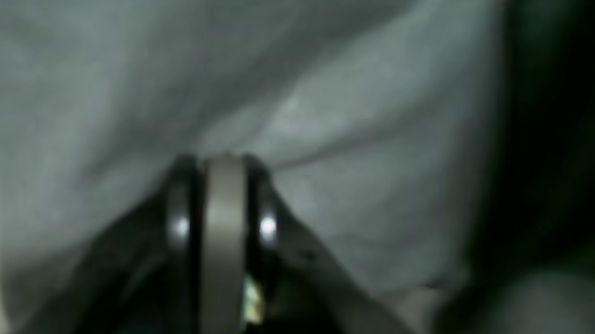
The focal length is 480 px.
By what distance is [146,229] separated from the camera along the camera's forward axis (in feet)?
0.305

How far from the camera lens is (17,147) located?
11.2 centimetres

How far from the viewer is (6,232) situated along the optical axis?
4.51 inches

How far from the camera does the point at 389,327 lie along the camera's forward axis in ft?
0.233

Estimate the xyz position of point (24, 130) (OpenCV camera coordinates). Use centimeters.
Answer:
(-6.9, -1.0, 11.2)

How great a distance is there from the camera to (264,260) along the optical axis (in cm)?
9.3

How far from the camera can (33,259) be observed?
11.7 centimetres

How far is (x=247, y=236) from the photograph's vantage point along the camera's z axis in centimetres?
9.7

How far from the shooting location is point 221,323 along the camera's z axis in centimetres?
9.6

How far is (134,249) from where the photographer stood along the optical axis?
0.086m
